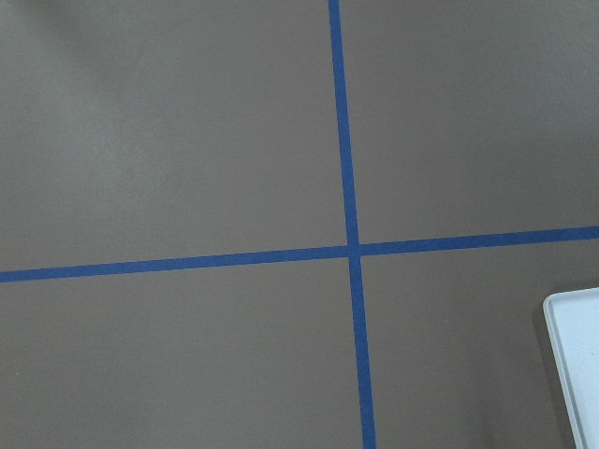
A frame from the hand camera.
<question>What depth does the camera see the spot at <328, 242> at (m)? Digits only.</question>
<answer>0.371</answer>
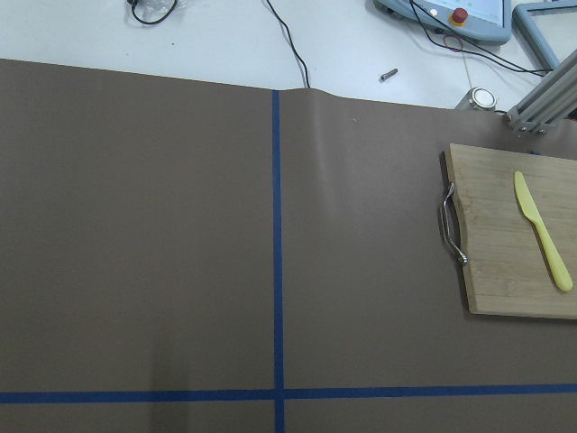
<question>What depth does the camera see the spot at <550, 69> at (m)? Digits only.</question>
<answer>0.858</answer>
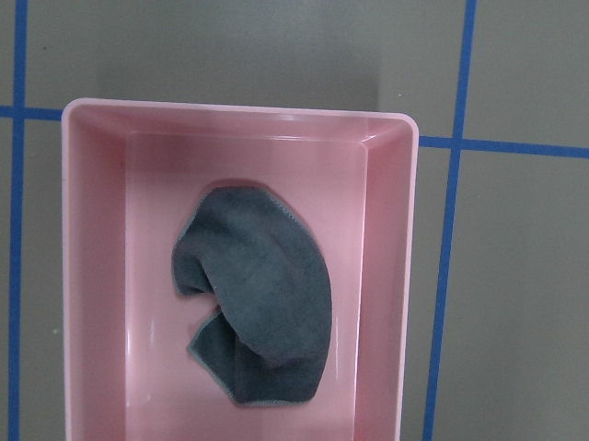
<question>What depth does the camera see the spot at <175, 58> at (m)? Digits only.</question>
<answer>0.385</answer>
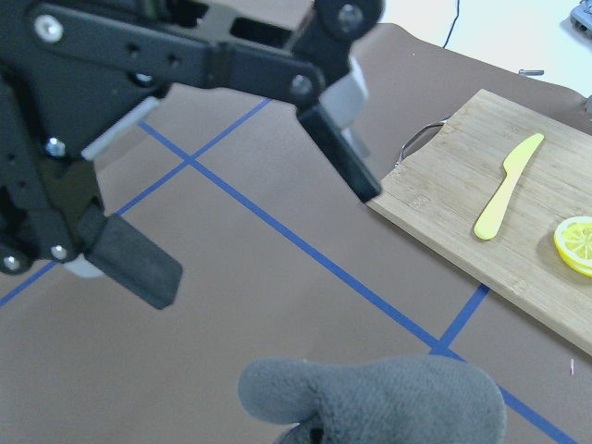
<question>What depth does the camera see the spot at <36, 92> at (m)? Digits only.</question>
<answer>0.123</answer>
